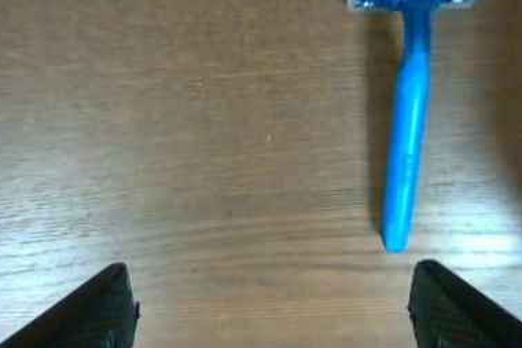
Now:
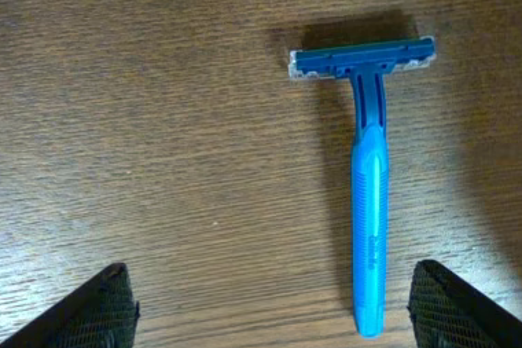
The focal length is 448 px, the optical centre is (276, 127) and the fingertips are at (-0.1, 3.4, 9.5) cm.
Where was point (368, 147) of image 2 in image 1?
[413, 73]
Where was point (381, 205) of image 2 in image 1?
[417, 129]
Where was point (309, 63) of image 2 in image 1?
out of view
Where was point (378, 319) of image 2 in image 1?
[404, 236]
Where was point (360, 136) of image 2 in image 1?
[406, 62]
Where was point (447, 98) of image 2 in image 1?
[483, 39]
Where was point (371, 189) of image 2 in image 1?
[410, 112]
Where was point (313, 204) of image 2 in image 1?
[356, 127]
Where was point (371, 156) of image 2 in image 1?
[414, 81]
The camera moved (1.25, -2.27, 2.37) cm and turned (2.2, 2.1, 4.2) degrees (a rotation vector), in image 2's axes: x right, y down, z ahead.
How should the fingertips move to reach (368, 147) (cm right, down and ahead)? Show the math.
Match in image 1: (413, 73)
Lens distortion: small
Without the rotation = (413, 73) rotated by (-2.2, -2.1, -4.2) degrees = (391, 82)
Shift in y = 82 − 147 = -65 px
Pixels from centre = 82 − 127 = -45 px
Depth = (focal length × move down − pixels from centre × move ahead) / shift = (448 × (-2.27) − (-45) × 2.37) / (-65) = (-1016.96 − (-106.65)) / (-65) = -910.31 / (-65) = 14.0 cm
Right of the camera = (x − centre x) × depth / focal length = (368 − 276) × 14.0 / 448 = 2.9 cm
Down from the camera = (y − centre y) × depth / focal length = (147 − 127) × 14.0 / 448 = 0.6 cm
Offset = (right, down, depth) − fingertips = (2.9, 0.6, 14.0) − (-0.1, 3.4, 9.5) = (3.0, -2.8, 4.5) cm
If I closed now, would that point be between the fingertips? no
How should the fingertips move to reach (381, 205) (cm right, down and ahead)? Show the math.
Match in image 1: (417, 129)
Lens distortion: small
Without the rotation = (417, 129) rotated by (-2.2, -2.1, -4.2) degrees = (400, 136)
Shift in y = 136 − 205 = -69 px
Pixels from centre = 136 − 127 = 9 px
Depth = (focal length × move down − pixels from centre × move ahead) / shift = (448 × (-2.27) − 9 × 2.37) / (-69) = (-1016.96 − 21.33) / (-69) = -1038.29 / (-69) = 15.0 cm
Right of the camera = (x − centre x) × depth / focal length = (381 − 276) × 15.0 / 448 = 3.5 cm
Down from the camera = (y − centre y) × depth / focal length = (205 − 127) × 15.0 / 448 = 2.6 cm
Offset = (right, down, depth) − fingertips = (3.5, 2.6, 15.0) − (-0.1, 3.4, 9.5) = (3.6, -0.8, 5.5) cm
If I closed now, would that point be between the fingertips? no
